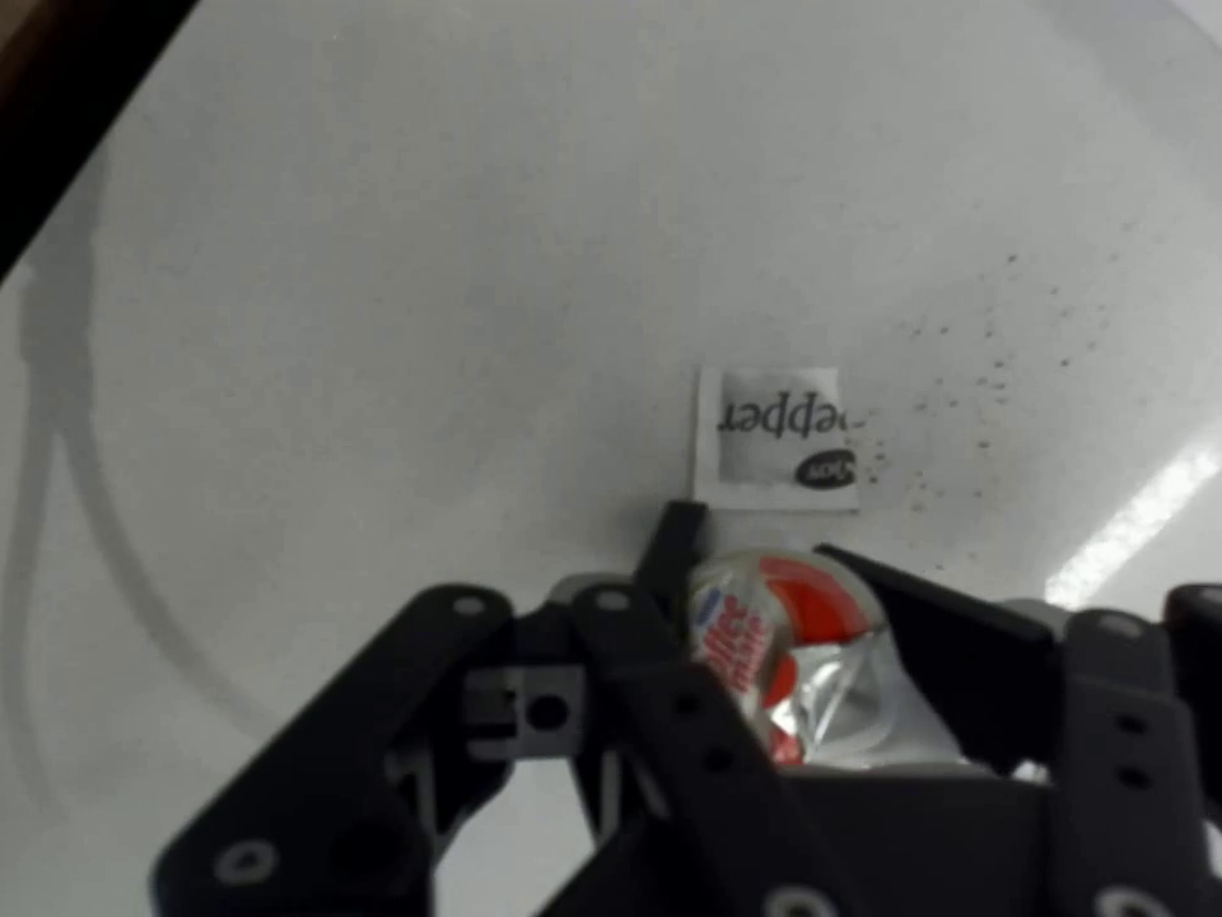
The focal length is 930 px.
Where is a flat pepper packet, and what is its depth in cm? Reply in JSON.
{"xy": [774, 441], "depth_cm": 16.7}
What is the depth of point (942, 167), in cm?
15.7
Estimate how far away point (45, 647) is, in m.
0.18
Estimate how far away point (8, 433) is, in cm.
17.7
